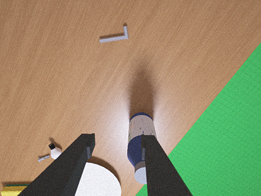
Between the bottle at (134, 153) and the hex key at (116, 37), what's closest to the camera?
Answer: the bottle
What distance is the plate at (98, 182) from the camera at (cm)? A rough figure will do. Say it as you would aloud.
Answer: forty-five centimetres
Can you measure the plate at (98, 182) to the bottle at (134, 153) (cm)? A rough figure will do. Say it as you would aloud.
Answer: twenty-four centimetres
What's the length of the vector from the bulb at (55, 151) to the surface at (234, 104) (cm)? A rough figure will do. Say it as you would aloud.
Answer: one hundred seven centimetres
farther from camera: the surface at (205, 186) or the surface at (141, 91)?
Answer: the surface at (205, 186)
